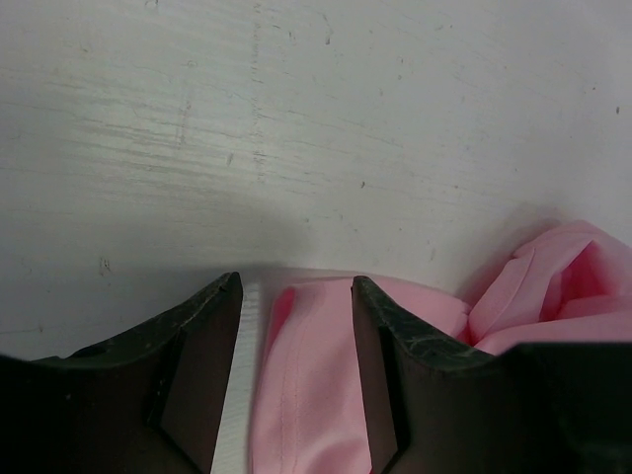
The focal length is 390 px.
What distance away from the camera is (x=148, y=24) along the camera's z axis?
12.0cm

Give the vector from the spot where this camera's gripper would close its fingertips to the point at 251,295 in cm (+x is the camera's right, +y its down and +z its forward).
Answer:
(-1.8, 0.6, 1.0)

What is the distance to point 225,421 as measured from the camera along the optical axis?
16.3 centimetres

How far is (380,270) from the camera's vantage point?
199 millimetres

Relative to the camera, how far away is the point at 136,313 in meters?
0.134

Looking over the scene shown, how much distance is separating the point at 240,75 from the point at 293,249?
2.81 inches

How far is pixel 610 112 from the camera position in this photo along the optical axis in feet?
1.058

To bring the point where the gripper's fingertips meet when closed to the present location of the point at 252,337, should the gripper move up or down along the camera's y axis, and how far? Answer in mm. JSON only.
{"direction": "down", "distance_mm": 24}

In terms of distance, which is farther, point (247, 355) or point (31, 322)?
point (247, 355)

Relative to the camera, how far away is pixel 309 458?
0.619ft

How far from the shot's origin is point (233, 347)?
13.7cm

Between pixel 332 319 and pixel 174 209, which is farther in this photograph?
pixel 332 319

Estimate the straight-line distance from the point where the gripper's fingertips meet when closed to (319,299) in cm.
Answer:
3.4

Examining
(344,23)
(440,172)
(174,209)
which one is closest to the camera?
(174,209)

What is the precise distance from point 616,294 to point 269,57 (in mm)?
237

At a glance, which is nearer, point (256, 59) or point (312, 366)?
point (256, 59)

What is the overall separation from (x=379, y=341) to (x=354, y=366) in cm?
11.9

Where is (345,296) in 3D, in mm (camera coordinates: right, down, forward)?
(18, 27, 189)

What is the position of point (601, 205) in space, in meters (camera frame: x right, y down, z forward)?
(0.268, -0.032, 0.350)

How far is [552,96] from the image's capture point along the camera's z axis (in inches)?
10.44

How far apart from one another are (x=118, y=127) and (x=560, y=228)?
0.928ft

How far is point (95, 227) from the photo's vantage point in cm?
12.2

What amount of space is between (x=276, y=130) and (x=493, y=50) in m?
0.151

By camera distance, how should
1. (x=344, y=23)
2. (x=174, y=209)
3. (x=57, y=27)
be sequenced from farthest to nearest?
(x=344, y=23)
(x=174, y=209)
(x=57, y=27)

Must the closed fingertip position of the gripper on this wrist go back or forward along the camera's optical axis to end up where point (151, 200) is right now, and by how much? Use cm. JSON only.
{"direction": "back", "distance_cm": 1.9}

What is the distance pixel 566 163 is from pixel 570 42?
0.278 ft

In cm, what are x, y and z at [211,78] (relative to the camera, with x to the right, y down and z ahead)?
(-3.4, -5.6, 13.4)
